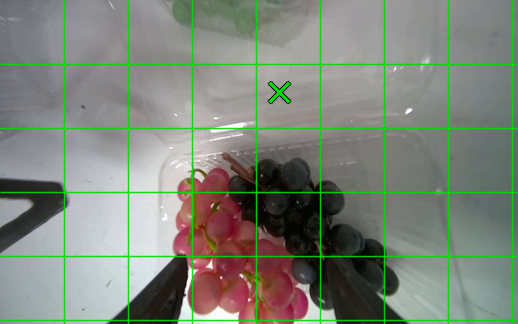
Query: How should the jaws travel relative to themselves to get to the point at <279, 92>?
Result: 2.0 cm to the right, 6.4 cm up, 12.0 cm forward.
